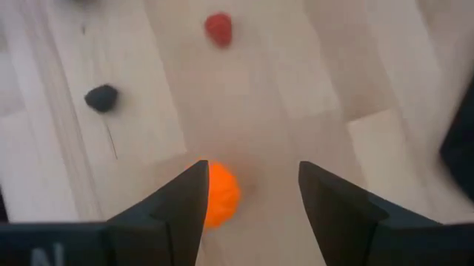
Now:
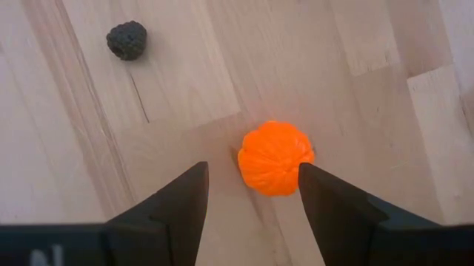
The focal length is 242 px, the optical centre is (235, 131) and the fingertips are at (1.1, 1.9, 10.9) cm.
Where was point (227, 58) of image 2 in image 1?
[179, 109]
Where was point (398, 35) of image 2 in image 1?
[336, 83]
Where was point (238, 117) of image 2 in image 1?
[185, 156]
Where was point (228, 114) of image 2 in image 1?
[178, 153]
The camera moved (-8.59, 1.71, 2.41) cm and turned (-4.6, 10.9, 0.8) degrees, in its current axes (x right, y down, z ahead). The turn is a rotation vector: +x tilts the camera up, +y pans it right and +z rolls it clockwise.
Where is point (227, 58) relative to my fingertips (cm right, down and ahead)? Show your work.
In image 1: (179, 109)
Lens distortion: small
Corrected for the turn = (179, 109) rotated by (4.6, -10.9, -0.8) degrees = (126, 88)
Parallax in x = 126 − 227 = -101 px
Pixels from centre = 126 − 235 = -109 px
Depth = (focal length × move right − pixels from centre × move ahead) / parallax = (242 × (-8.59) − (-109) × 2.41) / (-101) = (-2078.78 − (-262.69)) / (-101) = -1816.09 / (-101) = 18.0 cm
Right of the camera = (x − centre x) × depth / focal length = (227 − 235) × 18.0 / 242 = -0.6 cm
Down from the camera = (y − centre y) × depth / focal length = (58 − 131) × 18.0 / 242 = -5.4 cm
Offset = (right, down, depth) − fingertips = (-0.6, -5.4, 18.0) − (1.1, 1.9, 10.9) = (-1.7, -7.3, 7.1) cm
Would closing now pinch that exact spot? no
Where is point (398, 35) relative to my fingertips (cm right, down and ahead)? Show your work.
In image 1: (336, 83)
Lens distortion: small
Corrected for the turn = (336, 83) rotated by (4.6, -10.9, -0.8) degrees = (286, 65)
Parallax in x = 286 − 398 = -112 px
Pixels from centre = 286 − 235 = 51 px
Depth = (focal length × move right − pixels from centre × move ahead) / parallax = (242 × (-8.59) − 51 × 2.41) / (-112) = (-2078.78 − 122.91) / (-112) = -2201.69 / (-112) = 19.7 cm
Right of the camera ≈ 13.4 cm
Down from the camera ≈ -8.0 cm
Offset = (right, down, depth) − fingertips = (13.4, -8.0, 19.7) − (1.1, 1.9, 10.9) = (12.3, -9.9, 8.8) cm
Would closing now pinch that exact spot? no
